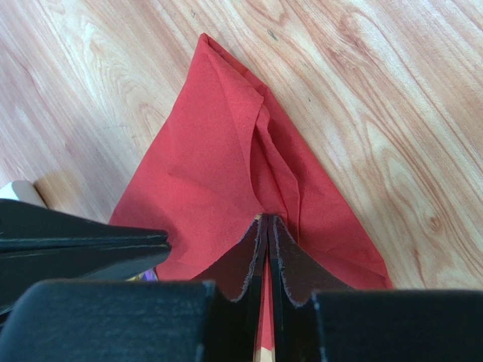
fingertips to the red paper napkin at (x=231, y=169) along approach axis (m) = 0.019
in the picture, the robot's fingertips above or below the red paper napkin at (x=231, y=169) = below
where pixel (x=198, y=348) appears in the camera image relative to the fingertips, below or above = below
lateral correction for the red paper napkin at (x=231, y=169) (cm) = left 1.7
